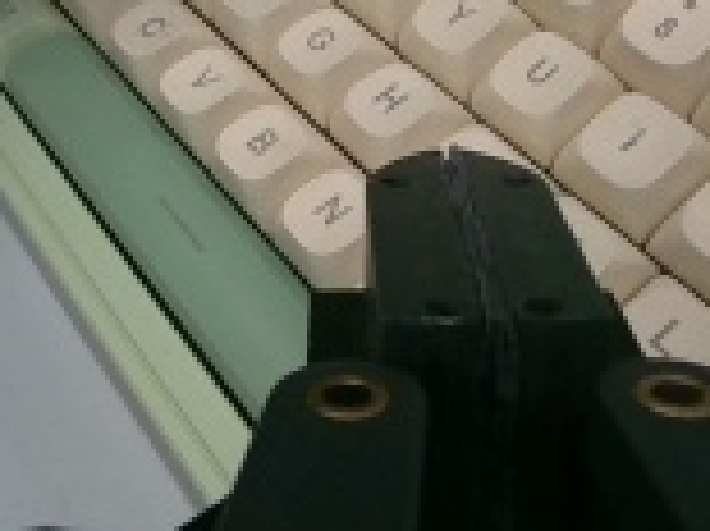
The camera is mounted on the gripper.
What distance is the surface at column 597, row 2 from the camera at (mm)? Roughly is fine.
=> 152 millimeters
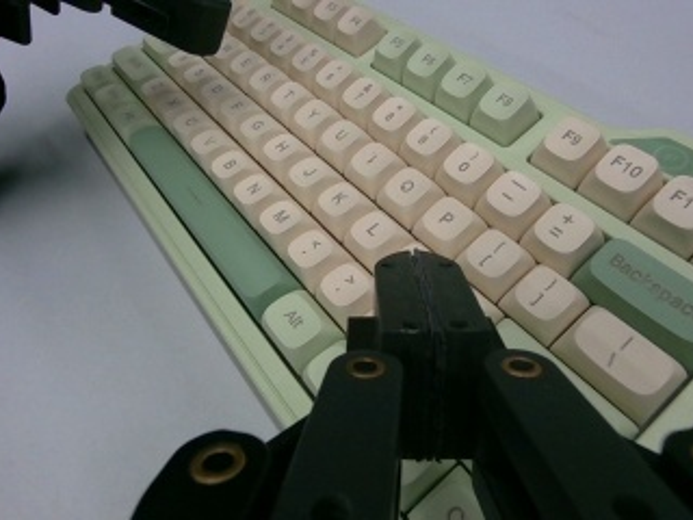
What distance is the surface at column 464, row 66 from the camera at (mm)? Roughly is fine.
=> 173 millimeters
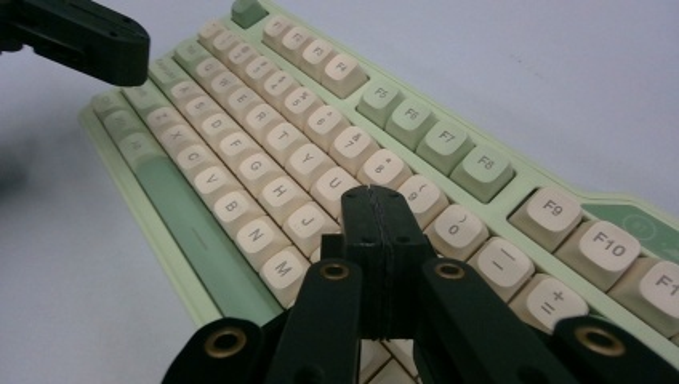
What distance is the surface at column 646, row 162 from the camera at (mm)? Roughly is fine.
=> 168 millimeters
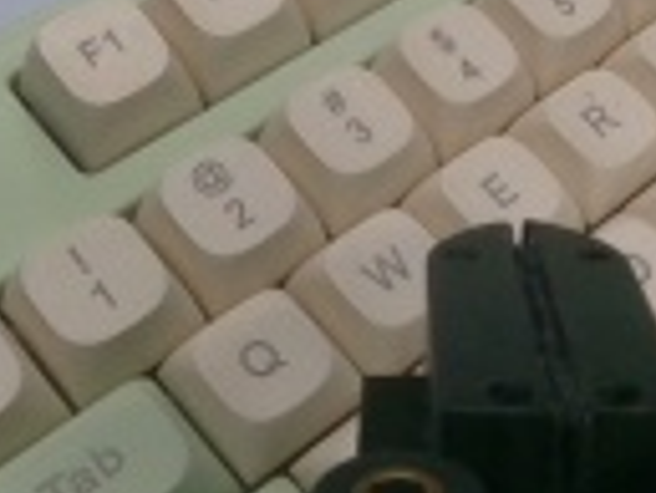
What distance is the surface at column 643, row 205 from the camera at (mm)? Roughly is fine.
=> 141 millimeters
